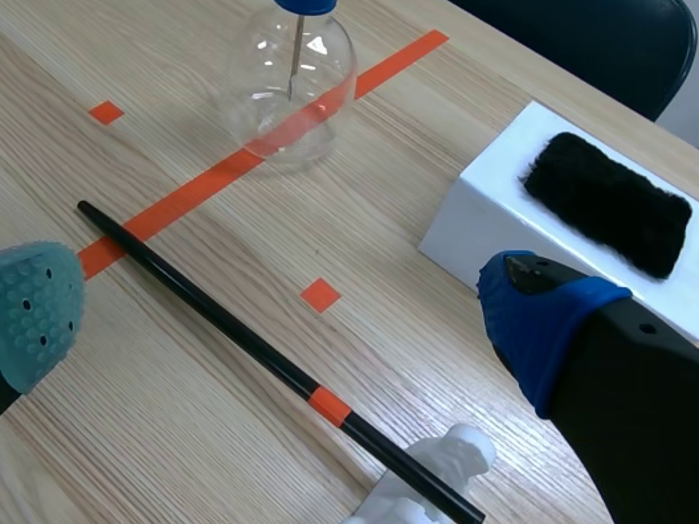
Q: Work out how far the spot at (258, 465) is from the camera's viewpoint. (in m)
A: The depth is 0.265 meters.
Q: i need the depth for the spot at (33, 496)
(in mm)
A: The spot at (33, 496) sits about 235 millimeters away.
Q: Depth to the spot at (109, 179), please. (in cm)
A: Maybe 34.4 centimeters.
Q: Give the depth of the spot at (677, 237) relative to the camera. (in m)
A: About 0.301 meters from the camera.
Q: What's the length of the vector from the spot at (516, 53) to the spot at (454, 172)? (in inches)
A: About 8.1 inches.
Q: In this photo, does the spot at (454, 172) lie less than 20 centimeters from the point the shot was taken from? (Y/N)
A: N.
